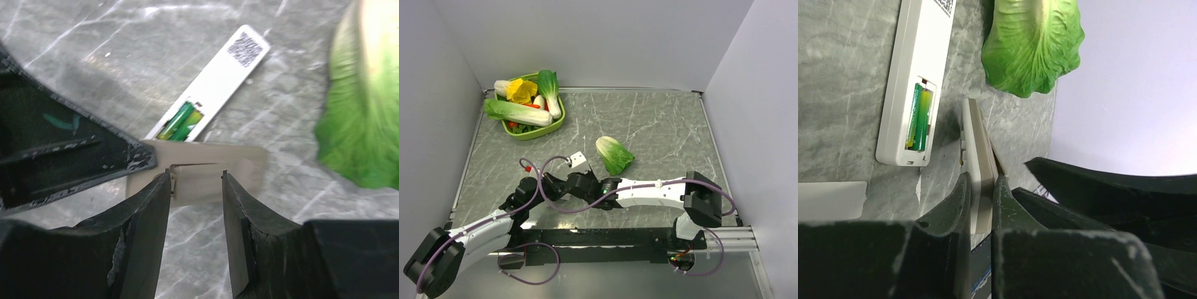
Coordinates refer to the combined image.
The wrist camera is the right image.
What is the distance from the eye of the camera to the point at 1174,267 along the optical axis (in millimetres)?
114

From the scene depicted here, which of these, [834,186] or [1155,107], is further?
[1155,107]

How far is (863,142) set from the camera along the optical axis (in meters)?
0.155

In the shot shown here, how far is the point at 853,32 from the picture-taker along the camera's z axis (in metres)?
0.138

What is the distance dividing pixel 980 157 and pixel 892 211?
0.083 metres

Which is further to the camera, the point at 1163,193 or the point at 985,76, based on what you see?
the point at 985,76

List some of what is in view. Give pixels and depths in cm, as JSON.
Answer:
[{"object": "white remote control", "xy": [919, 74], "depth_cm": 16.4}, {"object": "cream-white flat panel", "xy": [975, 143], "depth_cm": 17.7}]

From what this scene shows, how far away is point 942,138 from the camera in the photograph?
232mm

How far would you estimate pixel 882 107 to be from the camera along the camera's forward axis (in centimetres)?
16.0

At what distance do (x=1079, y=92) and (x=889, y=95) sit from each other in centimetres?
68.7

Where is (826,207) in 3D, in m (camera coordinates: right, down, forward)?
(-0.095, 0.031, 0.135)

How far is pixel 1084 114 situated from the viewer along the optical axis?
749mm

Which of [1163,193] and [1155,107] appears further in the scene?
[1155,107]

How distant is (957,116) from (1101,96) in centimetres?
60.4

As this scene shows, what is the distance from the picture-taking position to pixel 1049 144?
746mm

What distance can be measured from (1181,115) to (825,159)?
796 millimetres

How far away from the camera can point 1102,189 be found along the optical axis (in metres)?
0.170

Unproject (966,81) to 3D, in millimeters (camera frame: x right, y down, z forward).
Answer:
(-32, -73, 258)
